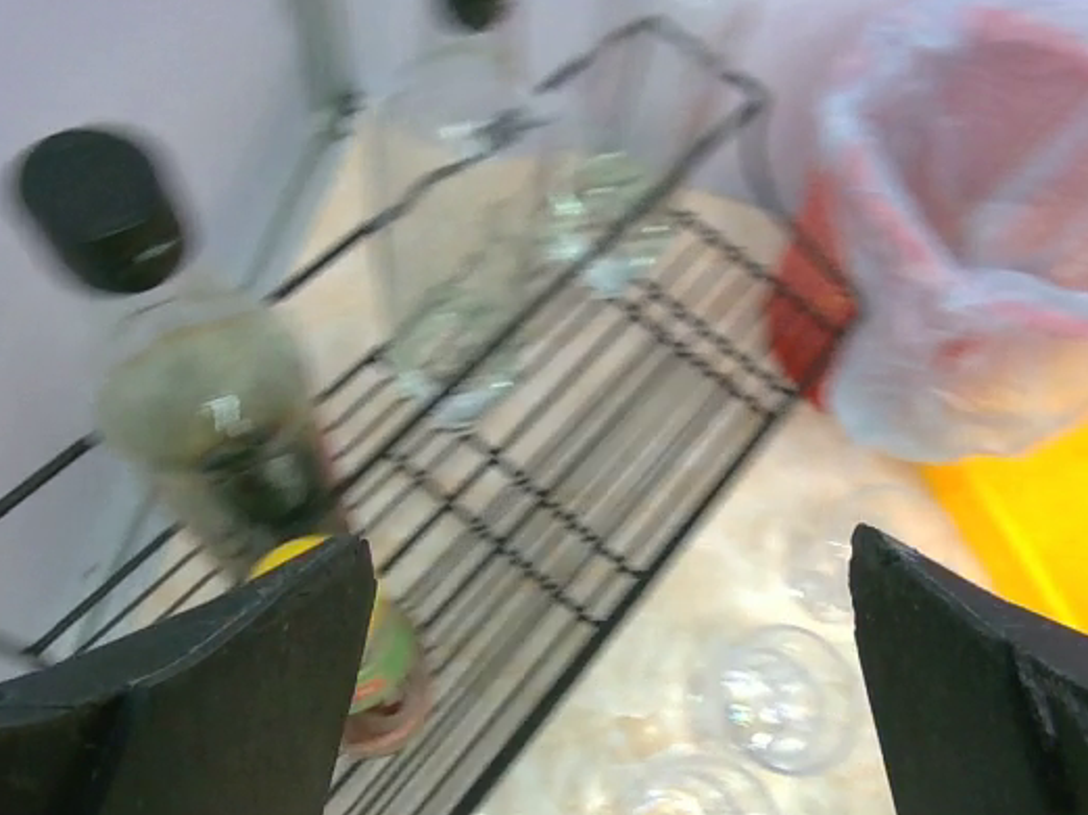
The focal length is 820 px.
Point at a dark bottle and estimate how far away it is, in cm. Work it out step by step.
Pixel: (203, 402)
Edge pixels: (102, 372), (270, 313)
Size in the image = sqrt((270 - 102)^2 + (372 - 313)^2) = 178 px
True size ≈ 4.8 cm
Distance = focal length * true size / size in the image = 820 * 4.8 / 178 = 22.1 cm
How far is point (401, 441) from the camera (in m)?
0.562
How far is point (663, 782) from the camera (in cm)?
51.6
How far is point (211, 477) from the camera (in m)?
0.247
